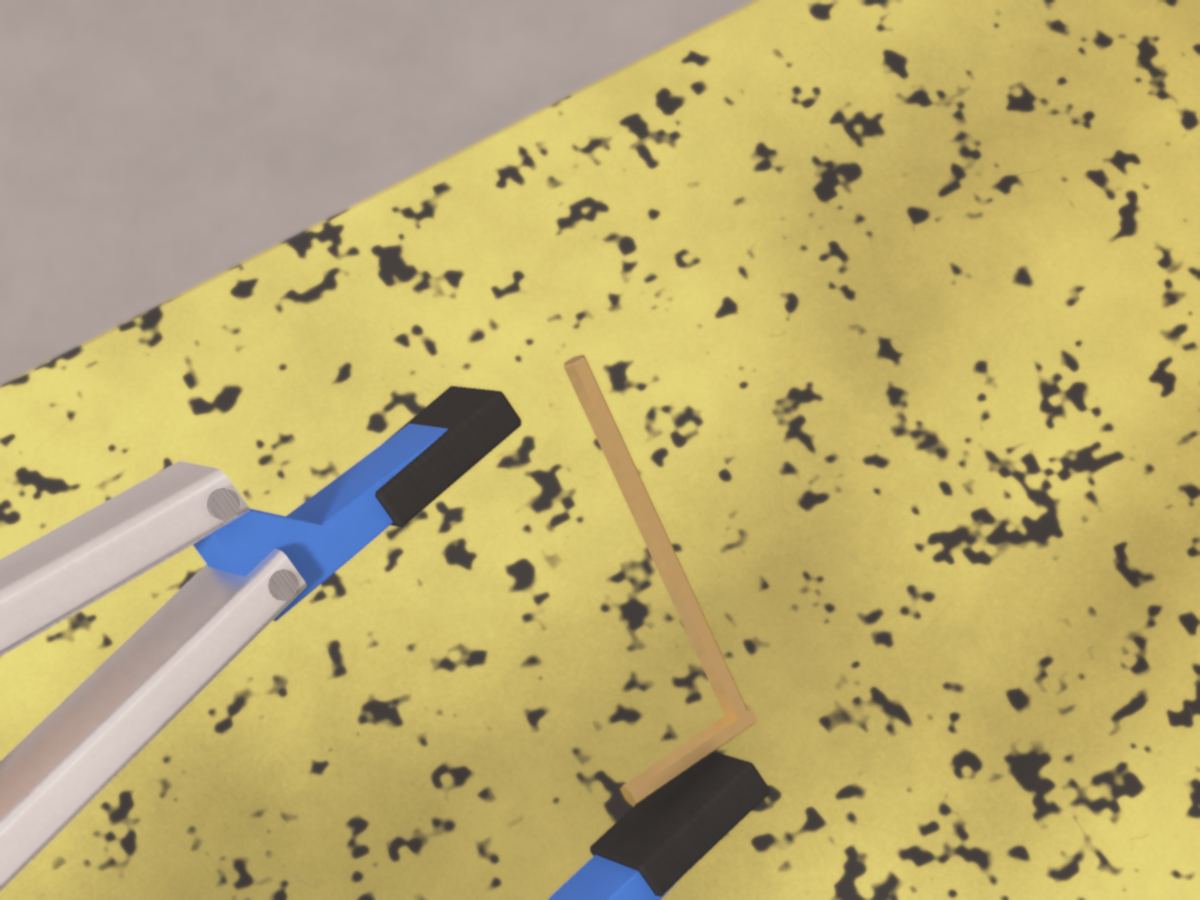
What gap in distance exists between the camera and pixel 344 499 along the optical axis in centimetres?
45.0

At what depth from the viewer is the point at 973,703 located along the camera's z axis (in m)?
0.735

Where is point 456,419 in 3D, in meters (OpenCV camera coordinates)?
(-0.022, -0.005, 0.455)

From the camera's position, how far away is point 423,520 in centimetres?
75.6

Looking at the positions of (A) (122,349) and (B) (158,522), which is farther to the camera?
(A) (122,349)

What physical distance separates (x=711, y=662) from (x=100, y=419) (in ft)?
1.051

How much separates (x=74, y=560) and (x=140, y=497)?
0.017 meters

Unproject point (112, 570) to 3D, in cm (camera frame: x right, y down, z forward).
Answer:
(-6.9, 1.7, 42.8)

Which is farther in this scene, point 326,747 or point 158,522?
point 326,747

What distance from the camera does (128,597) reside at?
0.746 metres

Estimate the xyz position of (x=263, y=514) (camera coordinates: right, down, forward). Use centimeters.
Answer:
(-4.9, 0.9, 44.0)

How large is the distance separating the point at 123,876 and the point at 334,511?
0.292 m

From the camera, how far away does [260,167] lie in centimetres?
176.0

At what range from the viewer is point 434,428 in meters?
0.457

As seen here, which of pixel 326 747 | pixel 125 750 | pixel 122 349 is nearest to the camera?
pixel 125 750

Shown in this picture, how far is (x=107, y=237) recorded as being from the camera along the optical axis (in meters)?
1.738

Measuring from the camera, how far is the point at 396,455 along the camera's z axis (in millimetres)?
455

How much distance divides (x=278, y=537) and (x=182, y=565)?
0.314 meters

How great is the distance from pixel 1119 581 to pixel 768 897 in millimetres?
120

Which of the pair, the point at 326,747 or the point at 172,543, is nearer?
the point at 172,543

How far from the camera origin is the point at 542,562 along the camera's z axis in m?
0.751

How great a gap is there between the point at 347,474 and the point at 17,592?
0.195ft

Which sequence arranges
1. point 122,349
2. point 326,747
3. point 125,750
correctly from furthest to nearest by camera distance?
point 122,349 > point 326,747 > point 125,750
